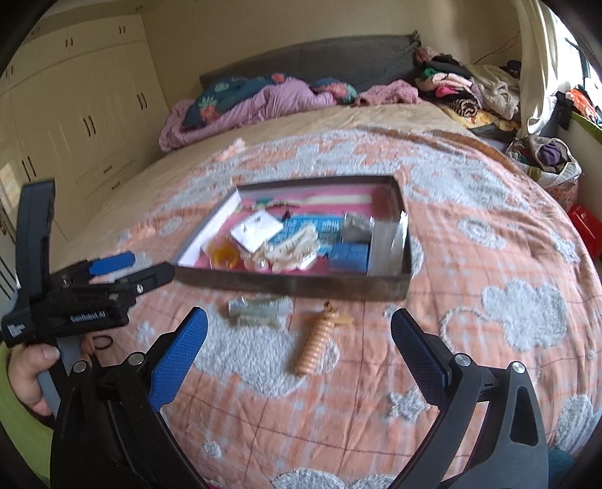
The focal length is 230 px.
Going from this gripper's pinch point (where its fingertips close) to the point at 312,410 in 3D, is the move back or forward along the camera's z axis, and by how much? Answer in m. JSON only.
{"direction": "forward", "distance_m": 0.031}

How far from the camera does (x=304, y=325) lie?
0.23 meters

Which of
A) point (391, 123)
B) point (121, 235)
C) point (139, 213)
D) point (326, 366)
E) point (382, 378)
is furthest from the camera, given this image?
point (391, 123)

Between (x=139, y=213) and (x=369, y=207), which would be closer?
(x=369, y=207)

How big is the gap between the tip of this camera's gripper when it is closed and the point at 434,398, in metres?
0.09

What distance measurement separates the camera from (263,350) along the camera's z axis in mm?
214

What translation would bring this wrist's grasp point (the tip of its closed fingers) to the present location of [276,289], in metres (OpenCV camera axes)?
(-0.026, 0.011, 0.123)

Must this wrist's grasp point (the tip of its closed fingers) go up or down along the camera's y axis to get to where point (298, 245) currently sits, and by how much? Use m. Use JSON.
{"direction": "up", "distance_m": 0.038}

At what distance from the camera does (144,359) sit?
6.5 cm

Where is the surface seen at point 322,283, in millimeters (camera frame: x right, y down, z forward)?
(23, 36, 224)

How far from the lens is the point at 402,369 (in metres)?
0.17

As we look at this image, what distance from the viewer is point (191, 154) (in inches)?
43.95

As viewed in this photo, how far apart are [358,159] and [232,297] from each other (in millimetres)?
427

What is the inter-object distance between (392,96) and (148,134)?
99.92 inches

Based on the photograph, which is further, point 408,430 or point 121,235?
point 121,235

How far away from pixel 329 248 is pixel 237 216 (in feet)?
0.66

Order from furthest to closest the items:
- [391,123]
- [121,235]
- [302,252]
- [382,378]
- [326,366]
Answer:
[391,123], [121,235], [302,252], [326,366], [382,378]

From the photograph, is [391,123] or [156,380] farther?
[391,123]

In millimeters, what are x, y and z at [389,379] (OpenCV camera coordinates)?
(77, 113, 163)

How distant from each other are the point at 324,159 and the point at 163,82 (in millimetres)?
2934

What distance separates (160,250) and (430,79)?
68.02 inches

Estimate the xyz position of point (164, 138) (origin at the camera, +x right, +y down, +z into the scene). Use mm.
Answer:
(-1030, -832, 1416)

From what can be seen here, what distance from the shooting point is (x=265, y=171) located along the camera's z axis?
557mm

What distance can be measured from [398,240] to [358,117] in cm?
91.0

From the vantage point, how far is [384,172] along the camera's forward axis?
43.8 centimetres

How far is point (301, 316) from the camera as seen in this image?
23.6 centimetres

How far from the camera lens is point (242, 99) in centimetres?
131.5
